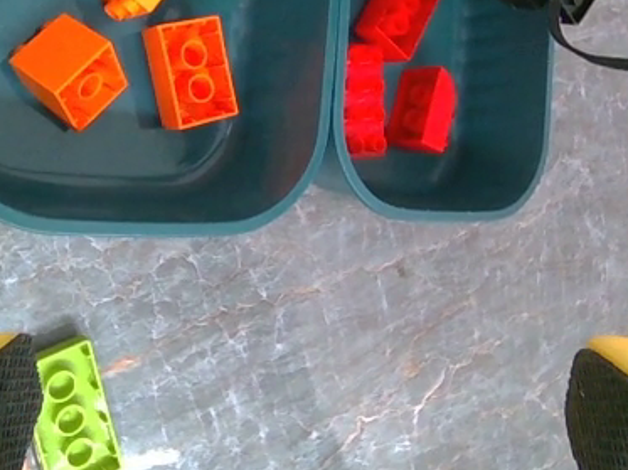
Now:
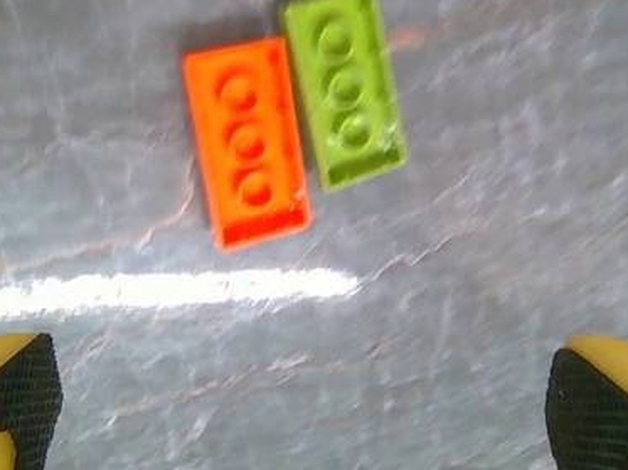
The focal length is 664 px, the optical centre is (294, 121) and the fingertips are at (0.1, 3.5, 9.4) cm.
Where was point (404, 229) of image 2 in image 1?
out of view
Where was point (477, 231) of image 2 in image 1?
out of view
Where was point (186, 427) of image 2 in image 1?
out of view
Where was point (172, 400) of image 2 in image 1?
out of view
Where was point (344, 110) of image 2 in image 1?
[70, 435]
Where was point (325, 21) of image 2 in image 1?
[53, 369]
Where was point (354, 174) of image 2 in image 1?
out of view
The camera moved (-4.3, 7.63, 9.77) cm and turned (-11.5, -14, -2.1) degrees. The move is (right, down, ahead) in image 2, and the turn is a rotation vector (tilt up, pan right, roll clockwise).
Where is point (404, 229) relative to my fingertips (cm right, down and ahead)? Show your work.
Match in image 1: out of view, so can't triangulate
Depth ~ 25.5 cm
Right of the camera = (x - centre x) * depth / focal length = (404 - 294) * 25.5 / 664 = 4.2 cm
Down from the camera = (y - centre y) * depth / focal length = (229 - 121) * 25.5 / 664 = 4.1 cm
From the fingertips = (right, down, depth) - fingertips = (4.2, 4.1, 25.5) - (0.1, 3.5, 9.4) = (4.1, 0.6, 16.1) cm
Between the fingers? no
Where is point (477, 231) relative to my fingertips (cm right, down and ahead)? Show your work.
Match in image 1: out of view, so can't triangulate
Depth ~ 26.8 cm
Right of the camera = (x - centre x) * depth / focal length = (477 - 294) * 26.8 / 664 = 7.4 cm
Down from the camera = (y - centre y) * depth / focal length = (231 - 121) * 26.8 / 664 = 4.4 cm
From the fingertips = (right, down, depth) - fingertips = (7.4, 4.4, 26.8) - (0.1, 3.5, 9.4) = (7.3, 0.9, 17.4) cm
Between the fingers? no
